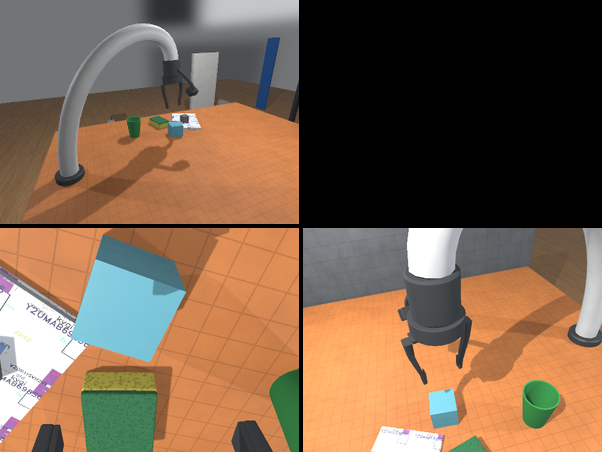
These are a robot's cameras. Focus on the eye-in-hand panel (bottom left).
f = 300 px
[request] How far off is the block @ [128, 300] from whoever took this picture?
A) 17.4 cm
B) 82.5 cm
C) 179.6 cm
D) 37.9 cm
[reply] A
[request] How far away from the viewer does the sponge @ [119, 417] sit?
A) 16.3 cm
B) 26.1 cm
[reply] B
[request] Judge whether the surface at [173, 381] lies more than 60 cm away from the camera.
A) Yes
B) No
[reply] B
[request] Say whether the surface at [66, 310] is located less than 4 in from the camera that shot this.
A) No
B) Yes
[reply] A
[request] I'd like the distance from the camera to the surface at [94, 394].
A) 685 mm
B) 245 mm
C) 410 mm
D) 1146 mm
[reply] B
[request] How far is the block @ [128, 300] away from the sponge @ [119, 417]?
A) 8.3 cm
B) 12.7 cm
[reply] B
